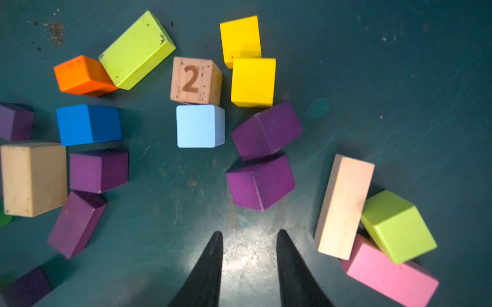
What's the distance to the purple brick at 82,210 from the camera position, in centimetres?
~16.2 centimetres
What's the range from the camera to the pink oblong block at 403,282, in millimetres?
~132 millimetres
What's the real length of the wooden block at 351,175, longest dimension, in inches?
~2.9 inches
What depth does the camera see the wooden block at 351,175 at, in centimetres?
~13.1 centimetres
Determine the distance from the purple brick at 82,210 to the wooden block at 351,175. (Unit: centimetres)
~23.8 centimetres
